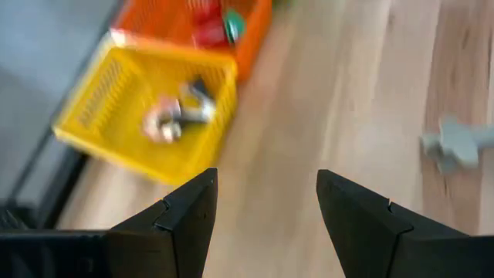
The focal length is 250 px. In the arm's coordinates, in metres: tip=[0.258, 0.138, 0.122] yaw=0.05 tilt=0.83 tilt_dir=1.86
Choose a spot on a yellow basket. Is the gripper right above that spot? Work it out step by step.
Yellow basket: pixel (136, 74)
Where the gripper would land: (296, 222)
Gap right in the picture ≈ -0.163 m
Gap up in the picture ≈ 0.163 m
Picture right, in the arm's axes = (cos(yaw), sin(yaw)) = (cos(0.05), sin(0.05)) = (0.999, 0.050)
Picture up, in the arm's axes = (-sin(yaw), cos(yaw)) = (-0.050, 0.999)
Move = gap right × picture right + gap up × picture up = -0.163 × (0.999, 0.050) + 0.163 × (-0.050, 0.999) = (-0.171, 0.155) m
Goal = tip + move = (0.258, 0.138) + (-0.171, 0.155) = (0.087, 0.293) m
Distance to move = √((-0.171)² + 0.155²) = 0.231 m
Lined up (within 0.02 m)? 0.231 ≥ 0.02, so no
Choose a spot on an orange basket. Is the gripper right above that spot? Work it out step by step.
Orange basket: pixel (157, 19)
Where the gripper would land: (296, 222)
Gap right in the picture ≈ -0.139 m
Gap up in the picture ≈ 0.229 m
Picture right, in the arm's axes = (cos(yaw), sin(yaw)) = (cos(0.05), sin(0.05)) = (0.999, 0.050)
Picture up, in the arm's axes = (-sin(yaw), cos(yaw)) = (-0.050, 0.999)
Move = gap right × picture right + gap up × picture up = -0.139 × (0.999, 0.050) + 0.229 × (-0.050, 0.999) = (-0.150, 0.222) m
Goal = tip + move = (0.258, 0.138) + (-0.150, 0.222) = (0.108, 0.360) m
Distance to move = √((-0.150)² + 0.222²) = 0.268 m
Lined up (within 0.02 m)? 0.268 ≥ 0.02, so no
